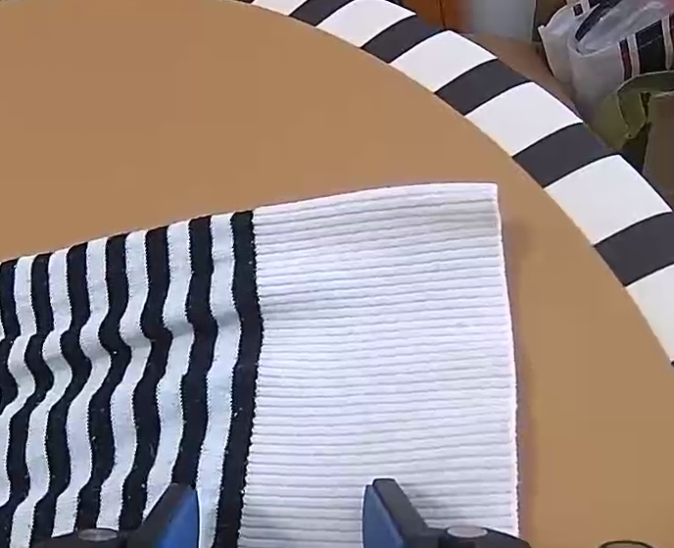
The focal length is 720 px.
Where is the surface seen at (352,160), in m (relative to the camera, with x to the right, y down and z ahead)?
(0.005, -0.037, 0.237)

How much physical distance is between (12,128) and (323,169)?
0.513 ft

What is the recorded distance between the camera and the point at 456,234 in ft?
0.654

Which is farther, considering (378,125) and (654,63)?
(654,63)

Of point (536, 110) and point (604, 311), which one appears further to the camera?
point (536, 110)

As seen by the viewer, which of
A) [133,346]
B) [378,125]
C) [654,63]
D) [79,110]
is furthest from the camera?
[654,63]

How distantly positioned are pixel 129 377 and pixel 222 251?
1.78 inches

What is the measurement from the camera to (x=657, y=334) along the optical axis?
0.176m

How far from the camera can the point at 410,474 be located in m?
0.165

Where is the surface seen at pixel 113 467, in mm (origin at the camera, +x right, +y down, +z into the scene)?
(-60, 52, 185)

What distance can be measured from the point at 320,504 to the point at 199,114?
0.164 meters

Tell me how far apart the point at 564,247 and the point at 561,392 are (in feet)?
0.148

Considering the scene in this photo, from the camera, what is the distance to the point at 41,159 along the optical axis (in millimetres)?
279

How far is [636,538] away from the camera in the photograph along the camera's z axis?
0.147 meters

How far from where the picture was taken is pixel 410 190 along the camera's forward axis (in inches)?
8.09

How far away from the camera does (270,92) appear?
268 millimetres

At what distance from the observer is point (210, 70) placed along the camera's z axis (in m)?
0.287

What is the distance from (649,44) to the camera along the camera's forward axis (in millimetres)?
769

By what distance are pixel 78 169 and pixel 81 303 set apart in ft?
0.257

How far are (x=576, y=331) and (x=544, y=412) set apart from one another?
0.025 metres

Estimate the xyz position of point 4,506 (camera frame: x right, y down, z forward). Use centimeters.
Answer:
(-9.4, 6.5, 18.3)

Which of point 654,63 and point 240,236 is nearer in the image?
point 240,236

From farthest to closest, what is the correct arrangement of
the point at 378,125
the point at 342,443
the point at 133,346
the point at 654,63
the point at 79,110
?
the point at 654,63, the point at 79,110, the point at 378,125, the point at 133,346, the point at 342,443
